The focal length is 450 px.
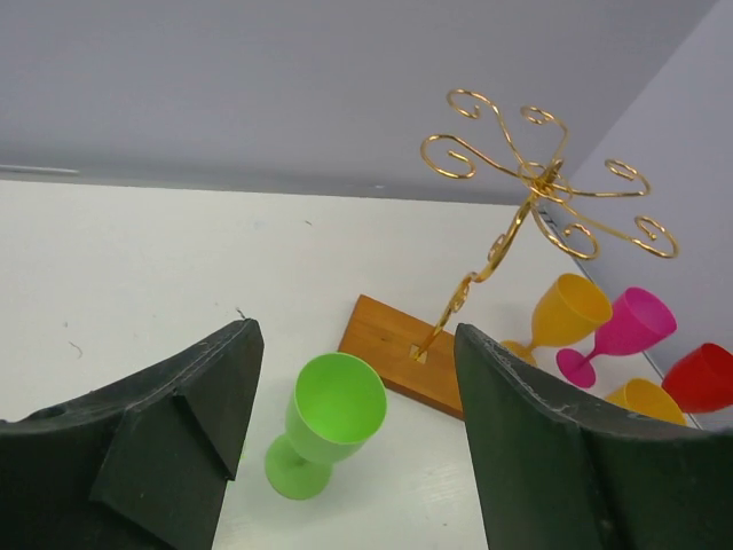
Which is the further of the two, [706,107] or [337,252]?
[706,107]

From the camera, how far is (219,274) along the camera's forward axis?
0.619m

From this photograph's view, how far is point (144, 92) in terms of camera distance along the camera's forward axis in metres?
0.606

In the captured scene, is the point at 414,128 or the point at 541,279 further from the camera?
the point at 541,279

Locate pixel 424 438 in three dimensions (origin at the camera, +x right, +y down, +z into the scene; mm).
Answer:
(67, 201, 566)

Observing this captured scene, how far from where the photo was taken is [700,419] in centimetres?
80.1

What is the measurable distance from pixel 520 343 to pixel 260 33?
600 millimetres

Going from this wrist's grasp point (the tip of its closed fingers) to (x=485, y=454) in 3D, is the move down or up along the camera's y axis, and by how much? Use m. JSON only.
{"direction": "down", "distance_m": 0.026}

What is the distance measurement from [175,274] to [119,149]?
0.750 feet

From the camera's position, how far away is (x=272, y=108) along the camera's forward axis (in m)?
0.683

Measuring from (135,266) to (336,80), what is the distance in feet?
1.289

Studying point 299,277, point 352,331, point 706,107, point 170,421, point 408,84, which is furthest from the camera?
point 706,107

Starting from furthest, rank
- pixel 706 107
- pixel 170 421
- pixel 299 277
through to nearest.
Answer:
pixel 706 107 → pixel 299 277 → pixel 170 421

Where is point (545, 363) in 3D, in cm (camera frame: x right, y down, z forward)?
(28.4, 13.7, 72.7)

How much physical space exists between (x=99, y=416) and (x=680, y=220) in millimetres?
992

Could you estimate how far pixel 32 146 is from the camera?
2.029 feet

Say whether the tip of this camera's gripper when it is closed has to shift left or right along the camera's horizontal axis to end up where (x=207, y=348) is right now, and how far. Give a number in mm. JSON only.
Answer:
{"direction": "left", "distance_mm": 37}

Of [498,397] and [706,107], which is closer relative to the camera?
[498,397]

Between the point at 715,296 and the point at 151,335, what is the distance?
35.68 inches

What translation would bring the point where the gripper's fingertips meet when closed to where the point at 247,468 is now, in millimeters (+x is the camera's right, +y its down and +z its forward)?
(-127, 184, 325)

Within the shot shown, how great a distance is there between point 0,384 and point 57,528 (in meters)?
0.514

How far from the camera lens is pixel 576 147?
968 mm

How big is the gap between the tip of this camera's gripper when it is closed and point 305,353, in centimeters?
45.1

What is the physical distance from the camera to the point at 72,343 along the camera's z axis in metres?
0.494

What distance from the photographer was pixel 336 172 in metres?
0.826

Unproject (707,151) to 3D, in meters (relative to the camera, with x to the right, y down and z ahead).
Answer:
(0.598, -0.227, 0.789)

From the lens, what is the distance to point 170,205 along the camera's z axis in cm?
67.0
